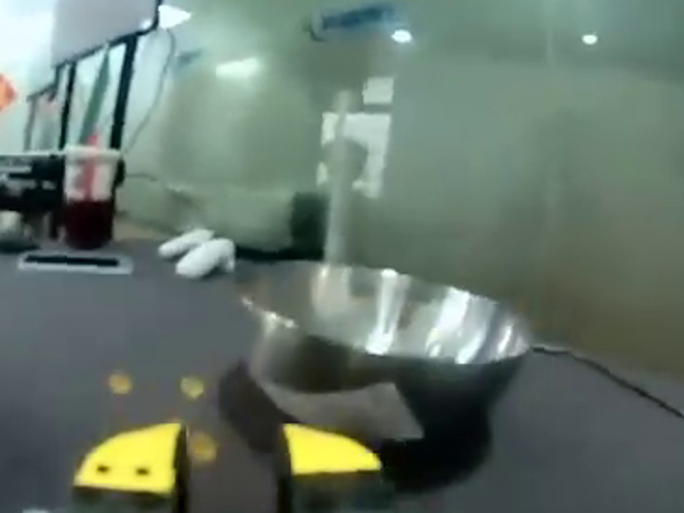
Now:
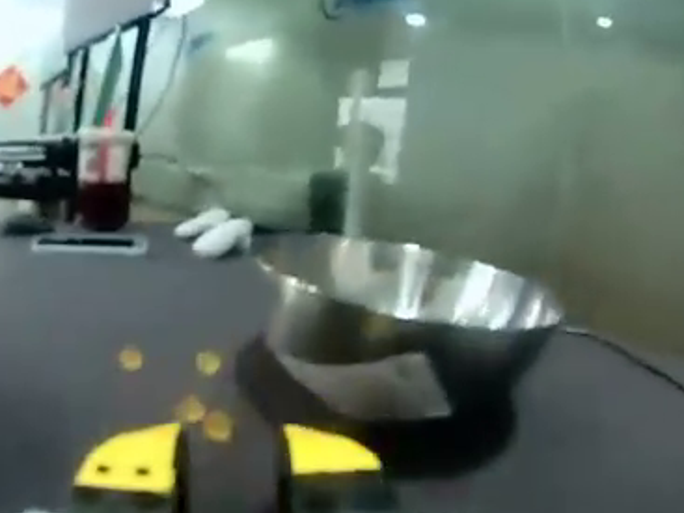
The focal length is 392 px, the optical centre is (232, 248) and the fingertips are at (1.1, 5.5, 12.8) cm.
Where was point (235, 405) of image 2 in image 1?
[218, 428]
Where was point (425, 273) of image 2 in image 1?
[402, 298]
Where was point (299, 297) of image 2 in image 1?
[277, 331]
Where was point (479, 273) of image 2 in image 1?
[454, 299]
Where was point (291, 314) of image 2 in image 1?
[271, 346]
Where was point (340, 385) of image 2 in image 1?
[320, 412]
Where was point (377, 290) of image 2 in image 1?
[355, 317]
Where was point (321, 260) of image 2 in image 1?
[301, 289]
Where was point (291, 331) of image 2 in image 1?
[272, 360]
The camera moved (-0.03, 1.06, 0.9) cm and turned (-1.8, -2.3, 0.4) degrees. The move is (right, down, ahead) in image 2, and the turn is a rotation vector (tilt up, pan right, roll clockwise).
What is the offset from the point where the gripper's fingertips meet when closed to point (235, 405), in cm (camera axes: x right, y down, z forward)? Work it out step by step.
Same point in image 1: (218, 428)
Lens distortion: too large to triangulate
Depth by eye ≈ 22.0 cm
Right of the camera ≈ 0.2 cm
Down from the camera ≈ 9.3 cm
Offset = (right, down, depth) - fingertips = (0.2, 9.3, 22.0) - (1.1, 5.5, 12.8) = (-0.9, 3.8, 9.2) cm
If I closed now, would that point be between the fingertips? no
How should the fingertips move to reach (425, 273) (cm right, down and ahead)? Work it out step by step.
Same point in image 1: (402, 298)
Lens distortion: too large to triangulate
Depth by eye ≈ 27.5 cm
Right of the camera ≈ 14.8 cm
Down from the camera ≈ 1.9 cm
Offset = (right, down, depth) - fingertips = (14.8, 1.9, 27.5) - (1.1, 5.5, 12.8) = (13.7, -3.6, 14.7) cm
If I closed now, would that point be between the fingertips? no
